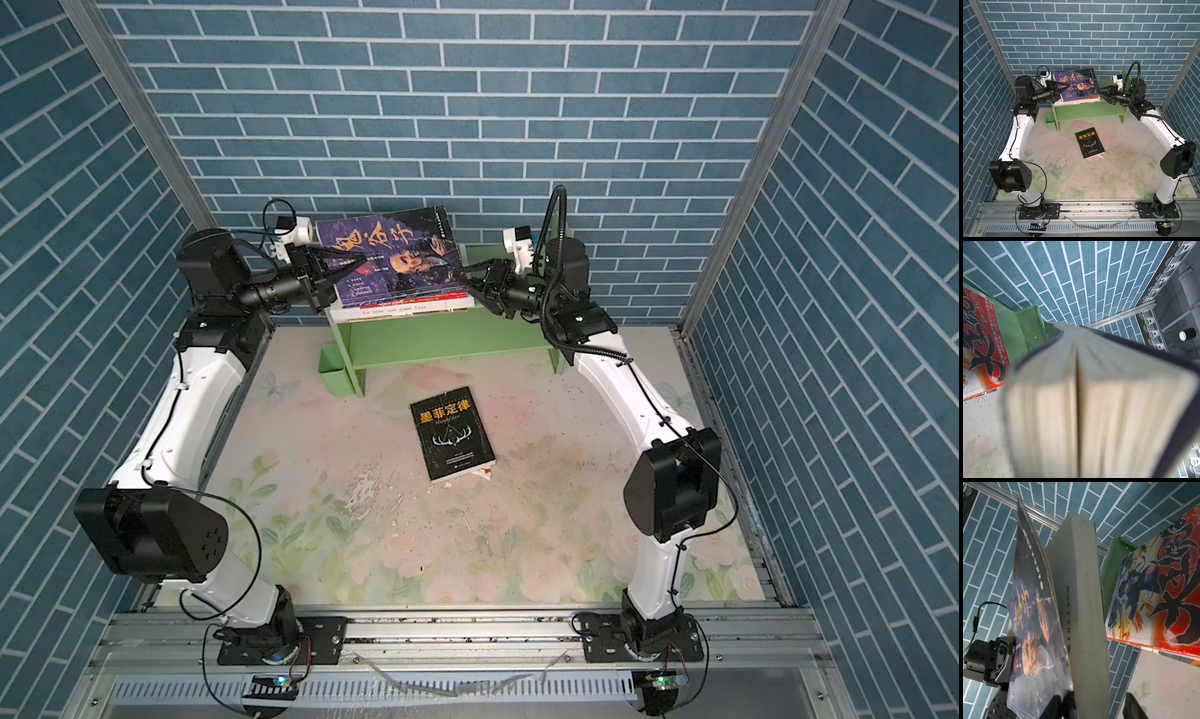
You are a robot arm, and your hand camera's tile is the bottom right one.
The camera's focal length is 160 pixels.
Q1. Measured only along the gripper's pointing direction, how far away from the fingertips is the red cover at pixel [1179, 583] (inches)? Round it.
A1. 4 in

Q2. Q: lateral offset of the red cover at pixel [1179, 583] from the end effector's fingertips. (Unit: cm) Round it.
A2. right 9 cm

